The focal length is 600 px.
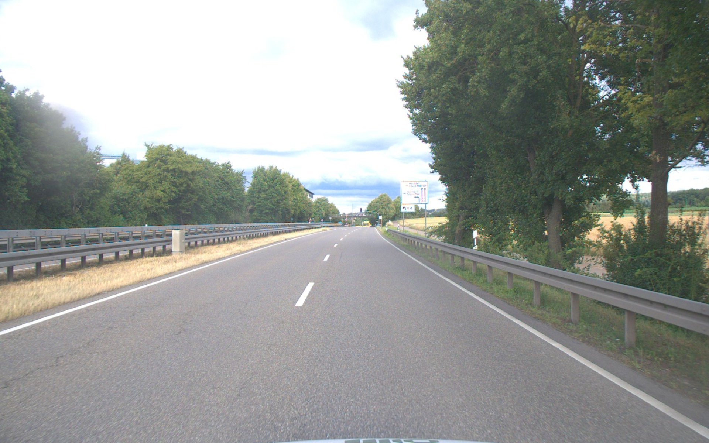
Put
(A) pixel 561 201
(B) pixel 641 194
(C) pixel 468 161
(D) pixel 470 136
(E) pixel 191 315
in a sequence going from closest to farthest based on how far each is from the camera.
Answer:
(E) pixel 191 315
(B) pixel 641 194
(A) pixel 561 201
(D) pixel 470 136
(C) pixel 468 161

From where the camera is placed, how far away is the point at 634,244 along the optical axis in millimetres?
12394

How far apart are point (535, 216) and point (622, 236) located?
565 cm

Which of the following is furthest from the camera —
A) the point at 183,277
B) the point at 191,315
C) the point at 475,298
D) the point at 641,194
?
the point at 183,277

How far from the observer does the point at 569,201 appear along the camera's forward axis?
1648 cm

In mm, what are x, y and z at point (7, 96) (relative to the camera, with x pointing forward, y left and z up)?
(30940, 18293, 6015)

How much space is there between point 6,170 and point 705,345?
3309 cm

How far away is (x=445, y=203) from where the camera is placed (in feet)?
125

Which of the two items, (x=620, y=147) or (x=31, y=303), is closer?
(x=31, y=303)

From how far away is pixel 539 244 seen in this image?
18.5 meters

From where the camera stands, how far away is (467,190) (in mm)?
33292

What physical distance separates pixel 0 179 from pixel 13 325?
25.9 meters

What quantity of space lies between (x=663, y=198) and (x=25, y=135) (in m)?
35.1

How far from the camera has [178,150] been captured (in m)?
66.9

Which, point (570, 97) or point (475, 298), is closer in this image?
point (475, 298)

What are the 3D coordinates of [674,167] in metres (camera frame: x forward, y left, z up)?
(12.10, -6.36, 0.98)

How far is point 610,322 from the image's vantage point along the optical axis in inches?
395

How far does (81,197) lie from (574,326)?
44.8m

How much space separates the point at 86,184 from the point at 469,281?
41.7 m

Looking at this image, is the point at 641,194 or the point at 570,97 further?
the point at 570,97

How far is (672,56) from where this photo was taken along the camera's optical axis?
848cm

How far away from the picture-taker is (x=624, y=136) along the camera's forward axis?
15.9 metres

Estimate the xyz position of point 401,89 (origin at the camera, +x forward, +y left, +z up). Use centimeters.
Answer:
(3257, -225, 670)
